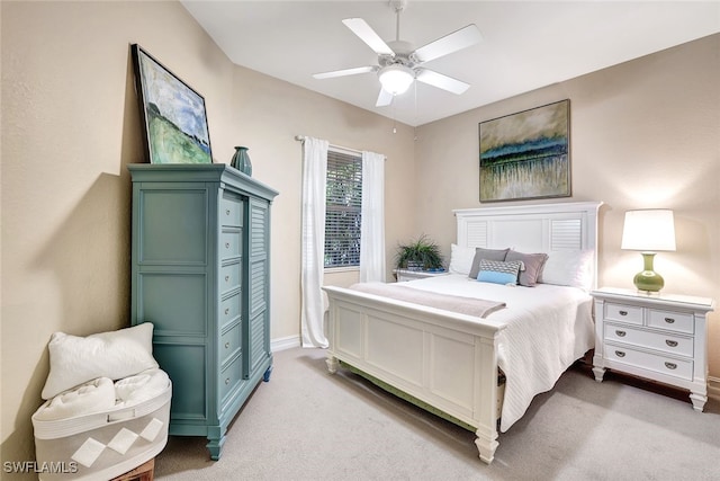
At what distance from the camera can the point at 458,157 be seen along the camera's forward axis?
14.0 feet

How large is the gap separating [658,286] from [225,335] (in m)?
3.36

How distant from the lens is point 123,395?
1369mm

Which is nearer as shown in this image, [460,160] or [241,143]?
[241,143]

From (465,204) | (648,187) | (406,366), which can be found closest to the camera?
(406,366)

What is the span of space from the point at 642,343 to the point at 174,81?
4.09 meters

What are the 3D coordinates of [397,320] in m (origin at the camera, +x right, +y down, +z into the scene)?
(0.28, 0.58, 2.23)

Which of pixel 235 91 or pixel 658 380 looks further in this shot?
pixel 235 91

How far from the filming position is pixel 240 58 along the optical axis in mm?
2910

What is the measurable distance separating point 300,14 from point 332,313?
2.42m

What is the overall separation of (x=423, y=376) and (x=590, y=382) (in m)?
1.72

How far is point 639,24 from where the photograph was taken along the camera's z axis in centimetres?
236

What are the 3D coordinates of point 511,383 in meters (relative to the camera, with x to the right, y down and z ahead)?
(0.86, 0.82, 1.74)

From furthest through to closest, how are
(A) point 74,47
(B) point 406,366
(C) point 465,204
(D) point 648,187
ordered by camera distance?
(C) point 465,204 > (D) point 648,187 > (B) point 406,366 > (A) point 74,47

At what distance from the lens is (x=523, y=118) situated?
11.8 feet

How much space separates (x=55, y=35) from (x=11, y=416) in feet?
5.47

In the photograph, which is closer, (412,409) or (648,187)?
(412,409)

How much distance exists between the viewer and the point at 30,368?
1305 millimetres

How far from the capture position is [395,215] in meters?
4.51

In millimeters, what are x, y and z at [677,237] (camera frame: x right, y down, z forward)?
(2762, -29, 2646)

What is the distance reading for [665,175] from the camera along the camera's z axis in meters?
2.70

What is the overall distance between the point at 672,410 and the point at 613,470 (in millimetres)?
1068

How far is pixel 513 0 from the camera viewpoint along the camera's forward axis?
2.12 m
